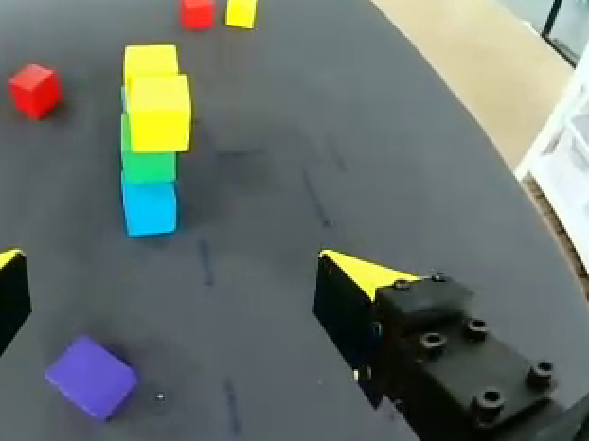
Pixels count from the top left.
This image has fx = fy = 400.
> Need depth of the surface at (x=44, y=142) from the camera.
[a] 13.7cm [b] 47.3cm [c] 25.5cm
c
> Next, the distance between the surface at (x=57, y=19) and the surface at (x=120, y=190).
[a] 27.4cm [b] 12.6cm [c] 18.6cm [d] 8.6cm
a
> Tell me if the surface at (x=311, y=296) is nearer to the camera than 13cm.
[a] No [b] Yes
a
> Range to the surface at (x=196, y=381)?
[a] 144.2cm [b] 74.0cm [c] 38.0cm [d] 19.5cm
d
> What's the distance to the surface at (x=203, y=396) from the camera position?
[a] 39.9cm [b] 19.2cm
b
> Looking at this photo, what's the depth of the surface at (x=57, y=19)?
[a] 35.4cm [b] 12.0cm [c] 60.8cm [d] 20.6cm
a
